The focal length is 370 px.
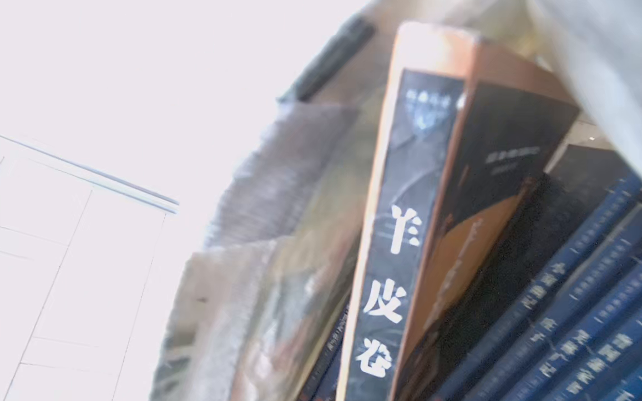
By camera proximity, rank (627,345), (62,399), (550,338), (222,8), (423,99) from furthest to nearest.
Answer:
(62,399)
(222,8)
(550,338)
(627,345)
(423,99)

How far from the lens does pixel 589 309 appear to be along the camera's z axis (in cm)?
16.4

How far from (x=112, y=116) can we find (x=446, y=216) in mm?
696

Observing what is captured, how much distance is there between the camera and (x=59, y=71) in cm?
59.5

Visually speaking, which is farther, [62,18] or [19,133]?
[19,133]

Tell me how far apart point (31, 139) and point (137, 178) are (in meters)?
0.165

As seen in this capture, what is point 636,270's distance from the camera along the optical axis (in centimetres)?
15.2

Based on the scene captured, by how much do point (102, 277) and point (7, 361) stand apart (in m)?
0.170

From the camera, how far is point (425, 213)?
68mm

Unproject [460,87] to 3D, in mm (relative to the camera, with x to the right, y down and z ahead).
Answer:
(24, -18, 62)

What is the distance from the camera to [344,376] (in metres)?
0.078

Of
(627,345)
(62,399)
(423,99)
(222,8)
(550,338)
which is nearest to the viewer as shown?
(423,99)

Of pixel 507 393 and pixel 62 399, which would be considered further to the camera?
pixel 62 399

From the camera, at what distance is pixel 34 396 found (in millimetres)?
593

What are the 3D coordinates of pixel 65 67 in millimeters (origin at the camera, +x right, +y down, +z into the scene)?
(-361, -175, 588)

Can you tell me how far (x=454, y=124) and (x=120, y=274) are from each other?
0.797 m

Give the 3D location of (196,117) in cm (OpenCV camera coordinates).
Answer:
(-20.0, -12.5, 64.9)

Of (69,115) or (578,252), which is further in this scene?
(69,115)

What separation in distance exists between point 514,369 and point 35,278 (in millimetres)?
746

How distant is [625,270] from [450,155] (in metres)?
0.154

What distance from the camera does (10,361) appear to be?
0.599 m

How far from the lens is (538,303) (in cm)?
18.9

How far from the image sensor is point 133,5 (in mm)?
516
